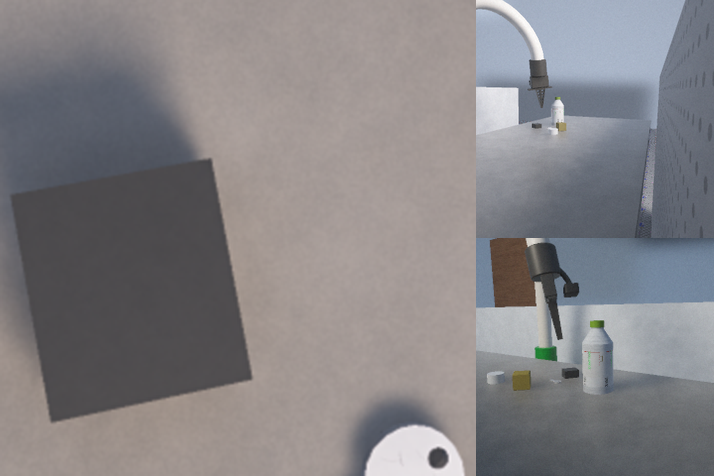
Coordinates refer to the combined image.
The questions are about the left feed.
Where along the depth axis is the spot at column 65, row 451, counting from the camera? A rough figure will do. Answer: 201 mm.
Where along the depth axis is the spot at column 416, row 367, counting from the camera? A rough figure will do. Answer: 207 mm.
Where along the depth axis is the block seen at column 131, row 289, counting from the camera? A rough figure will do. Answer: 182 mm.
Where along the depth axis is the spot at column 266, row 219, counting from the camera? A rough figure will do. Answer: 204 mm.
